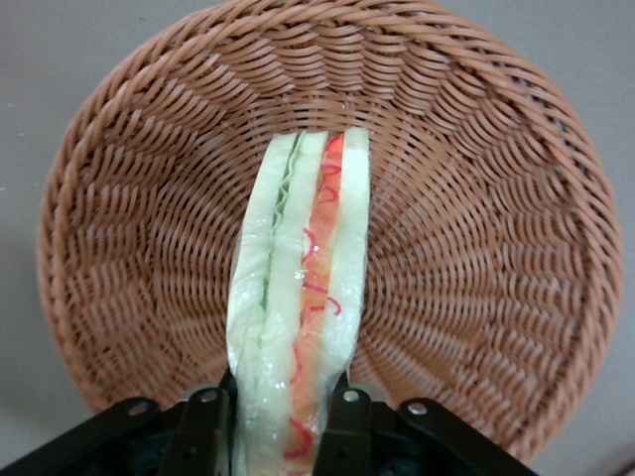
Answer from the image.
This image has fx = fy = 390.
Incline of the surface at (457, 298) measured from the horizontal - 5 deg
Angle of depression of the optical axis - 75 deg
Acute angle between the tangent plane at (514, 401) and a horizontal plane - 61 deg
